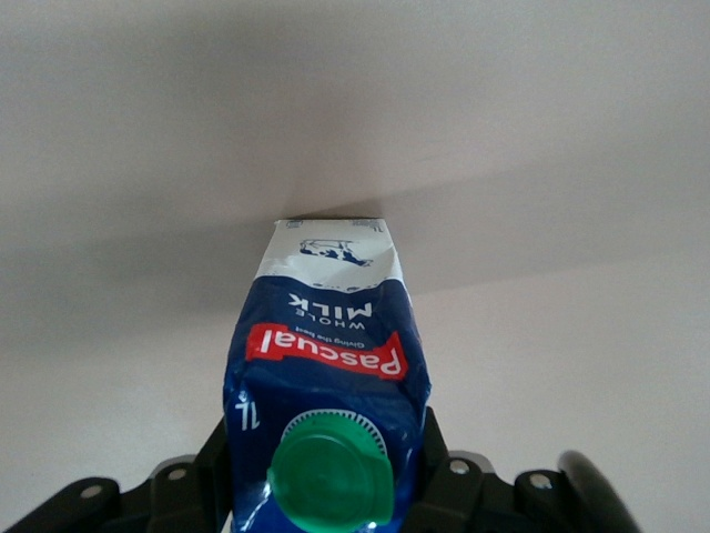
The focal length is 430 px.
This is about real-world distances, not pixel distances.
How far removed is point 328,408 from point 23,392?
14.79 inches

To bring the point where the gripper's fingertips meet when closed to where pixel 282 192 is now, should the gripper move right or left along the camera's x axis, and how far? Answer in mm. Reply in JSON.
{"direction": "left", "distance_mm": 37}

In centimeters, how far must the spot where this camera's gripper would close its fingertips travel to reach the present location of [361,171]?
16.1

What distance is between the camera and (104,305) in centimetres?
31.7

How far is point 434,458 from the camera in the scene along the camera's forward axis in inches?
4.72

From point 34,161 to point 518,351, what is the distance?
1.220 ft

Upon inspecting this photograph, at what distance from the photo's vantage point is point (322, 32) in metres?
0.227

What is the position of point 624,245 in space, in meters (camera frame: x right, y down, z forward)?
(0.192, -0.016, 0.308)

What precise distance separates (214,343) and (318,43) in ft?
0.762

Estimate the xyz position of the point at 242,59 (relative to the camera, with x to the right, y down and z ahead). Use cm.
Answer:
(-6.3, -11.3, 23.2)

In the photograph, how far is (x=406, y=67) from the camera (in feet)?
0.779

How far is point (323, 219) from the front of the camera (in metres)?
0.286

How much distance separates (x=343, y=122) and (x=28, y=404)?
36.4 centimetres

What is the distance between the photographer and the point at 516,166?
10.69 inches

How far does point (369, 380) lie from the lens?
0.128 meters

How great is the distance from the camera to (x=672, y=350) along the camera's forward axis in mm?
369

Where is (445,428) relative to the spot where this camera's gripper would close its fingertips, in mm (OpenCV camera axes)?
(95, 95, 250)

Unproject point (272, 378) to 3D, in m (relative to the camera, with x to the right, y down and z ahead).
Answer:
(-0.024, 0.030, 0.118)

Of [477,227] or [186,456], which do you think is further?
[477,227]

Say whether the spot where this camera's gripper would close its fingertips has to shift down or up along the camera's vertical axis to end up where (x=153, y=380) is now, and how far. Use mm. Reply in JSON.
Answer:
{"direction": "down", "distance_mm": 35}

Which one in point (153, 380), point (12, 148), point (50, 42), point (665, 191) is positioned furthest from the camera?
point (153, 380)

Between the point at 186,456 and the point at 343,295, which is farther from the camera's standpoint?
the point at 343,295

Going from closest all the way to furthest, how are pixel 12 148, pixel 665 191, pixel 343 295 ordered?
pixel 343 295 → pixel 12 148 → pixel 665 191

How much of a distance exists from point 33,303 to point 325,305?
0.268 m

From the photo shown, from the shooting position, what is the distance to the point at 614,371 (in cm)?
38.0

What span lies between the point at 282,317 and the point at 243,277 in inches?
6.57

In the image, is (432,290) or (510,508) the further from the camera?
(432,290)
